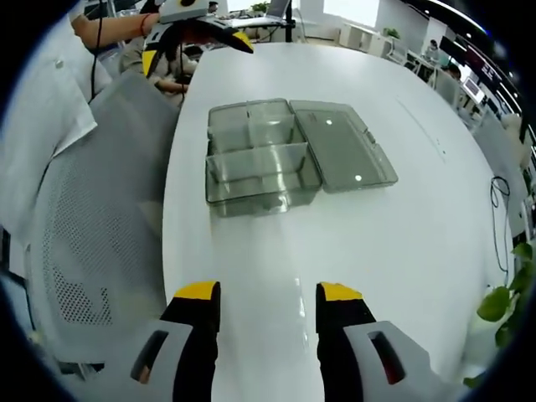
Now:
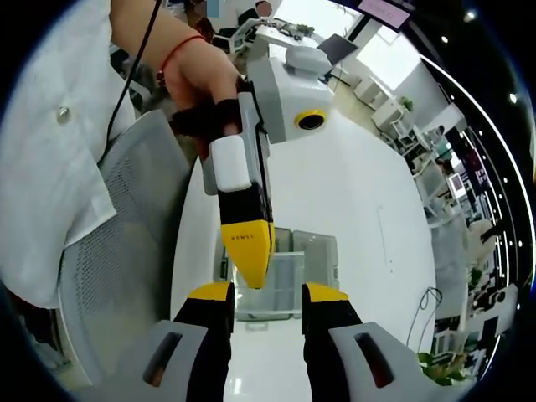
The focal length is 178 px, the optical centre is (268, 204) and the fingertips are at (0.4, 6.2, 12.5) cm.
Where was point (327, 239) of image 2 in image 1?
[340, 107]
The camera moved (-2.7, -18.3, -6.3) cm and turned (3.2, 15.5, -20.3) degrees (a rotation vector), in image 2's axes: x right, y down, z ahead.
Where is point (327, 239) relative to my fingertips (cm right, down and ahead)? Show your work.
In image 1: (340, 107)
Lens distortion: too large to triangulate
Depth by eye ≈ 35.8 cm
Right of the camera ≈ 12.6 cm
Down from the camera ≈ 7.3 cm
From the fingertips = (right, down, depth) − fingertips = (12.6, 7.3, 35.8) − (0.4, 6.2, 12.5) = (12.2, 1.1, 23.3) cm
Is that point where the fingertips would close? no
